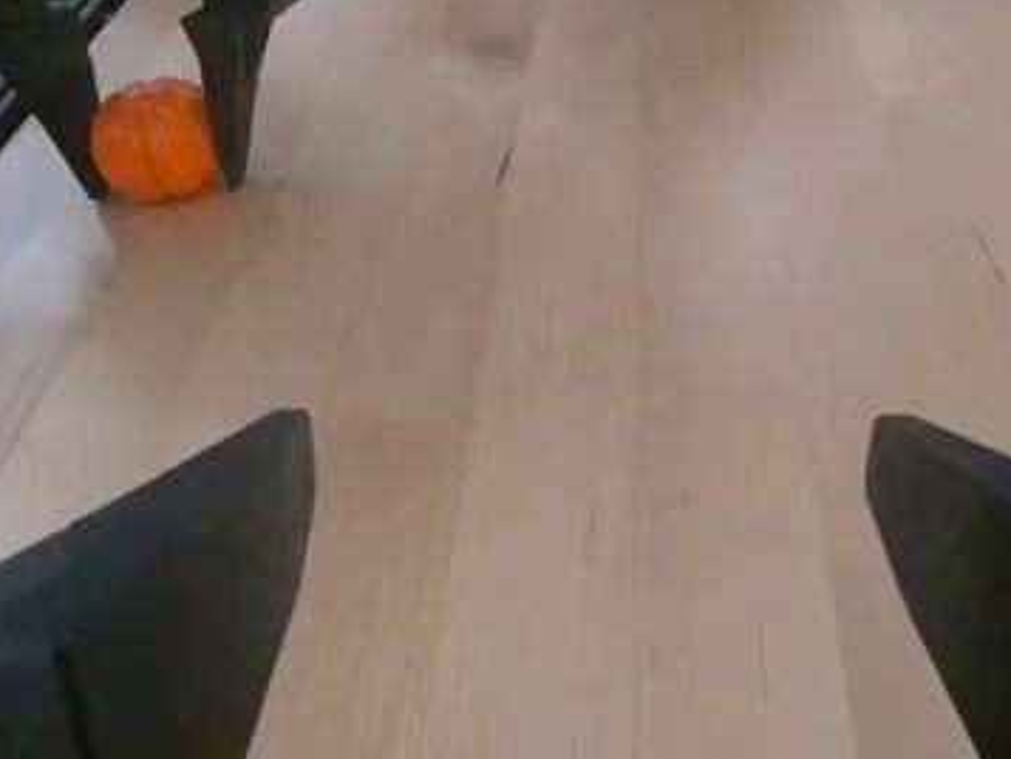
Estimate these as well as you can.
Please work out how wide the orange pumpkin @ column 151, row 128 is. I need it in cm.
Side to side, the width of the orange pumpkin @ column 151, row 128 is about 4.5 cm.

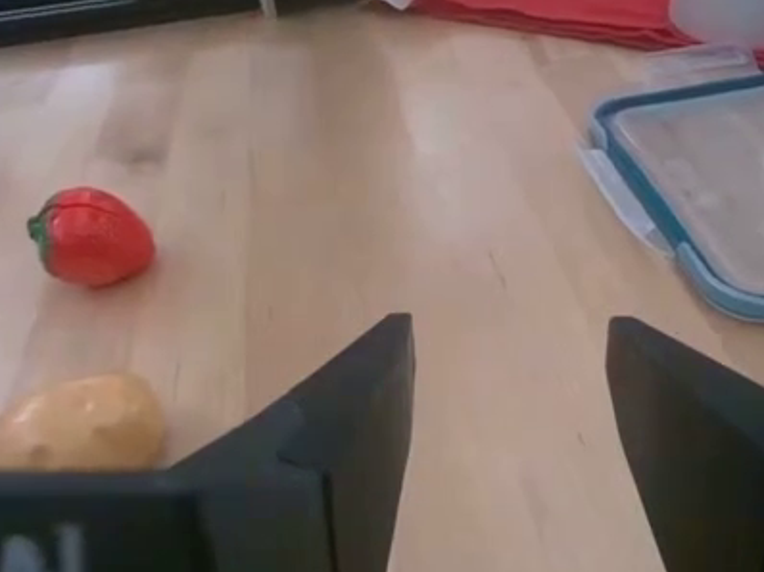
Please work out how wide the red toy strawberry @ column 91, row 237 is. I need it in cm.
Side to side, the width of the red toy strawberry @ column 91, row 237 is about 4.6 cm.

